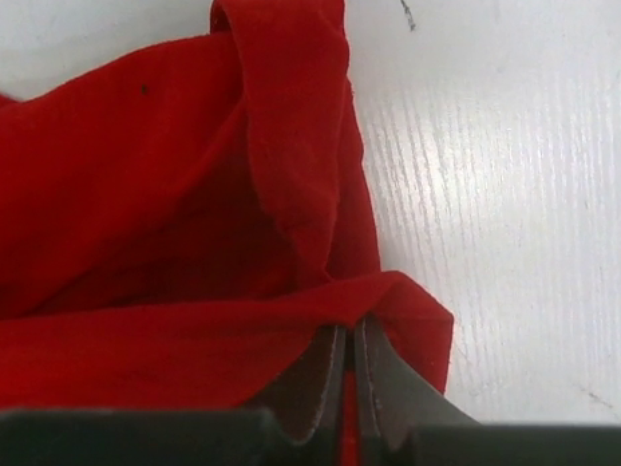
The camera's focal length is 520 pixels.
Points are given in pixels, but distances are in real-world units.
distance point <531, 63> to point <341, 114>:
7.6 centimeters
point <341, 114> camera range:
17.0 centimeters
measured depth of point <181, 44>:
16.9 centimeters
